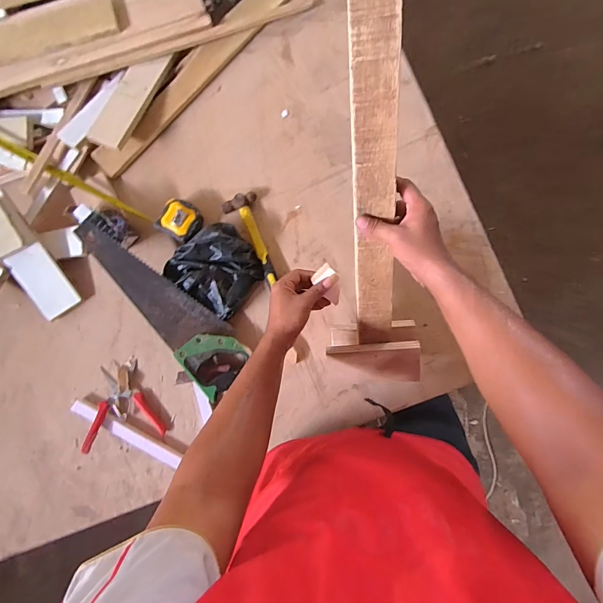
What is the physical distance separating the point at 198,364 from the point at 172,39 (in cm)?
69.7

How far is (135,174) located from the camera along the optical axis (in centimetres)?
80.8

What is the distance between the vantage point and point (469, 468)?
23.78 inches

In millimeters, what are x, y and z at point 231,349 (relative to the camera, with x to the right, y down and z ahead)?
(-138, 93, 718)

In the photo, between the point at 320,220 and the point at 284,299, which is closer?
the point at 284,299

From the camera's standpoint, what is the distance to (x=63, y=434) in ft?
2.494

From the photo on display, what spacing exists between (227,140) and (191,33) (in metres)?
0.240

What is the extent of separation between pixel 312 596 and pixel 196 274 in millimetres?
581

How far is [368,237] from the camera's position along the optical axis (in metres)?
0.520

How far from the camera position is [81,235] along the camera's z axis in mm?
696

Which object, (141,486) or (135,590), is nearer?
(135,590)

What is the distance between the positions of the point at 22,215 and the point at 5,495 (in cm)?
56.9

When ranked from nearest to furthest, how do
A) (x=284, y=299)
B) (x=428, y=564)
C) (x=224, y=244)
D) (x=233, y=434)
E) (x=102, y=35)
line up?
(x=428, y=564) < (x=233, y=434) < (x=284, y=299) < (x=224, y=244) < (x=102, y=35)

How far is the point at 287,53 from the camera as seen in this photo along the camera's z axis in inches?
31.62

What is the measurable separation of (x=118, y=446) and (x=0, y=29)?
0.895m

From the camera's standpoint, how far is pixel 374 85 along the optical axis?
409mm

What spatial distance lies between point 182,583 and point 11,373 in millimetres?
716

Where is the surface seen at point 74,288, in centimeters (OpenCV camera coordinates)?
(-48.2, -2.8, 78.1)

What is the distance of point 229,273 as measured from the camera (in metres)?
0.742

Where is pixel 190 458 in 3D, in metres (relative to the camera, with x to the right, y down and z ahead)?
(-0.128, 0.181, 0.424)

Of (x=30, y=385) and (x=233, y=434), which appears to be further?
(x=30, y=385)

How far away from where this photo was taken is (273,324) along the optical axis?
0.551 meters

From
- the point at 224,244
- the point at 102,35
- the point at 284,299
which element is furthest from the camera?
the point at 102,35
